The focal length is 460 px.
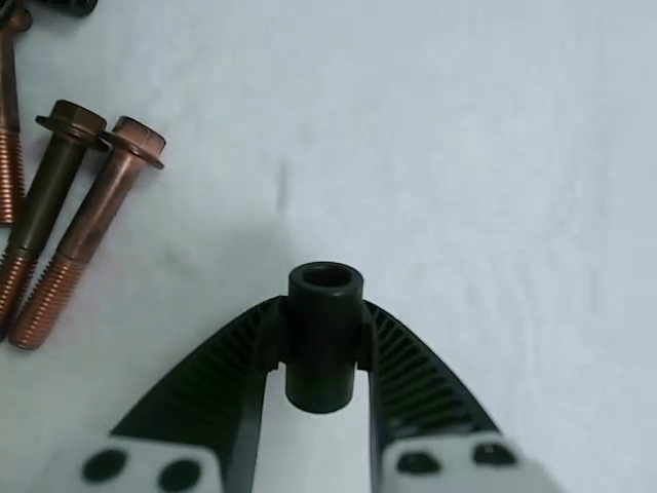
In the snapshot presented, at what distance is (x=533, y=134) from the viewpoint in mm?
166

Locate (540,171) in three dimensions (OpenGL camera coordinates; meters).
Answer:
(0.072, 0.027, -0.165)

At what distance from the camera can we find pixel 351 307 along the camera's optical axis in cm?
12.0

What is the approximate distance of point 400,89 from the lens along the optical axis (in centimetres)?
16.3

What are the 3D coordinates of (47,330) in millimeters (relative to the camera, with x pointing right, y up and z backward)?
(-87, -25, -139)

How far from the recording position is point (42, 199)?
137 mm

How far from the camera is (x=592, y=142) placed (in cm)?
16.8

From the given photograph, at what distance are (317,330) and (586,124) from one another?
0.413ft

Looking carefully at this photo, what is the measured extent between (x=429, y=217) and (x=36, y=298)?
0.410 feet

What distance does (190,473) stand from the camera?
72 mm

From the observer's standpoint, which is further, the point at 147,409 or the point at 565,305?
the point at 565,305

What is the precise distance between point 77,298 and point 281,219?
0.068 m

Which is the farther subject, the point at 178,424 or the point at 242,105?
the point at 242,105

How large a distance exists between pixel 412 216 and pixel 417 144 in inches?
1.00

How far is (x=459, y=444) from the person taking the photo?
0.079m

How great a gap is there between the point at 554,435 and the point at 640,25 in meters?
0.156

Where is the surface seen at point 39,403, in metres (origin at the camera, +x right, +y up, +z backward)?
(-0.091, -0.048, -0.141)

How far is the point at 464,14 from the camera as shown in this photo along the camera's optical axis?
169 millimetres

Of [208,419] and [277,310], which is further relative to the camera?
[277,310]

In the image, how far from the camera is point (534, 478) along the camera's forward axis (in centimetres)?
7.2
